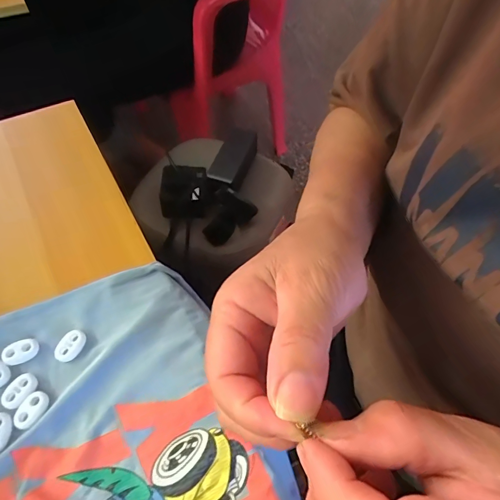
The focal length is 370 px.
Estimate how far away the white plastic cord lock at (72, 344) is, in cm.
25.4
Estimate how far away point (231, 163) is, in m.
0.61
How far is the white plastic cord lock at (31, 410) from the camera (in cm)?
23.0
